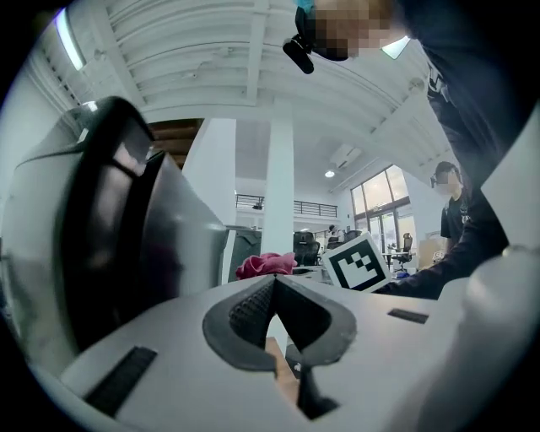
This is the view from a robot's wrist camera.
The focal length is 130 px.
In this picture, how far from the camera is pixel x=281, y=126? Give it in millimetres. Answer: 1172 mm
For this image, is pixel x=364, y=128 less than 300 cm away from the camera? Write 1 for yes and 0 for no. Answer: 1
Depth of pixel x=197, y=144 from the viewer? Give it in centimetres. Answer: 122.0 cm
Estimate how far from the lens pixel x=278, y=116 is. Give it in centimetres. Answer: 121.3 cm
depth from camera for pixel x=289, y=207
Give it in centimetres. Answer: 95.4 cm
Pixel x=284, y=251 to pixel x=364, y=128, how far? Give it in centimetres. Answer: 221.7 cm
